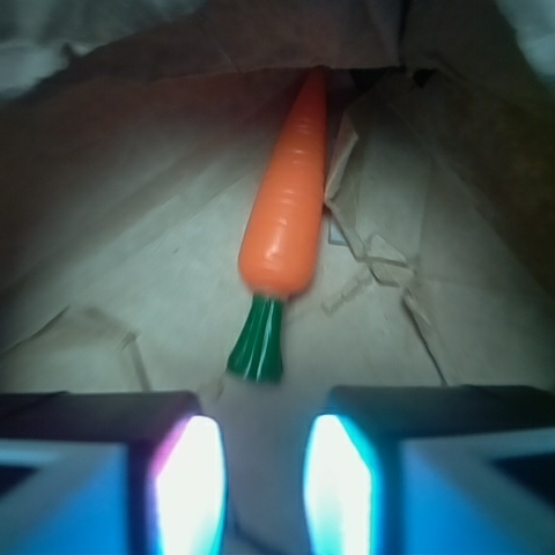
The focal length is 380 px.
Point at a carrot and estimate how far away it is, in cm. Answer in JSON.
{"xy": [276, 260], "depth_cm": 13.7}
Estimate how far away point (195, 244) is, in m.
0.16
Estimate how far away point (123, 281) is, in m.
0.16
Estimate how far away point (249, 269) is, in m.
0.14
